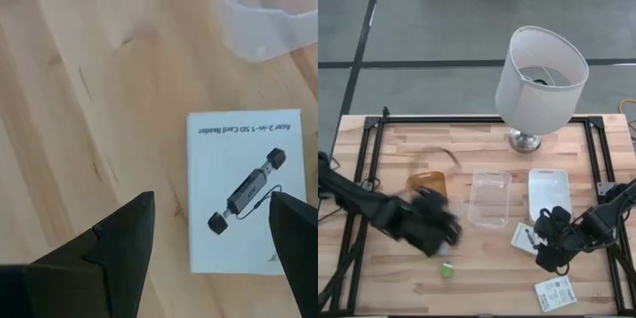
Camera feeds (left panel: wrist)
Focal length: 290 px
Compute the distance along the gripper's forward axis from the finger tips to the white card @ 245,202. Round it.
9 centimeters
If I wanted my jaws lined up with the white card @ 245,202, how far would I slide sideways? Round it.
3 centimeters right
